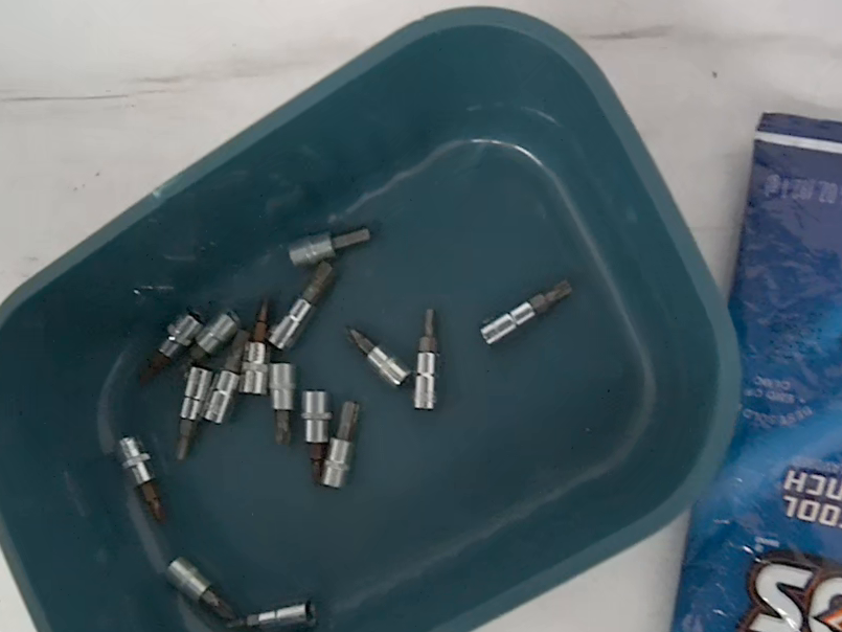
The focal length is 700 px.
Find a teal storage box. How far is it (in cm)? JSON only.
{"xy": [464, 142], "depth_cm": 27.7}
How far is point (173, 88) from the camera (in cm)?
30.5
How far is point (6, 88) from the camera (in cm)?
31.8
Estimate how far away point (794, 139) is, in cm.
24.8
